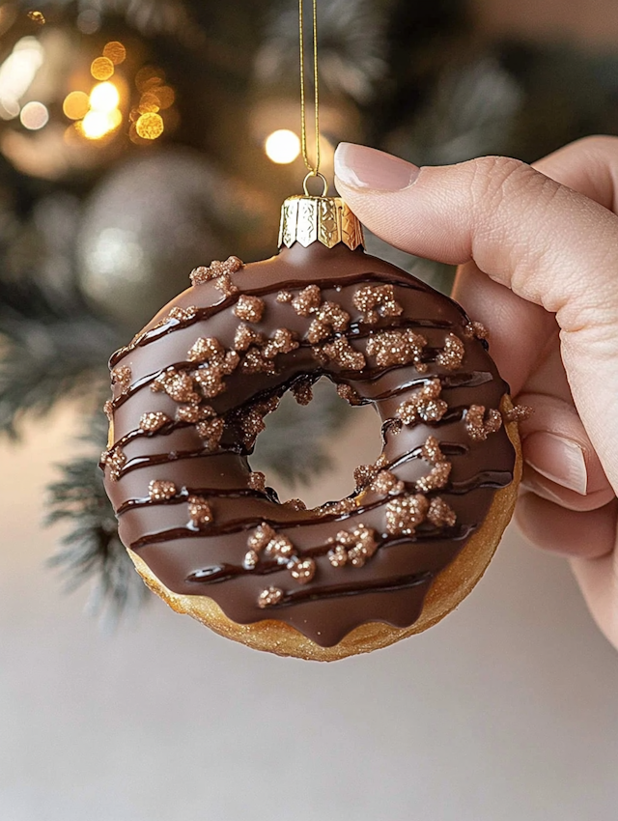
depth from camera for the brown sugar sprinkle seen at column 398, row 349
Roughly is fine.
About 221mm.
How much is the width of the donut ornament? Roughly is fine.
76mm
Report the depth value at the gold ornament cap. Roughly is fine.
226mm from the camera.
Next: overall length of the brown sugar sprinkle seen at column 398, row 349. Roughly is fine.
Best guess, 10mm.
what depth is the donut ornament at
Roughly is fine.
It's roughly 226mm from the lens.
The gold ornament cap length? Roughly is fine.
Best guess, 15mm.
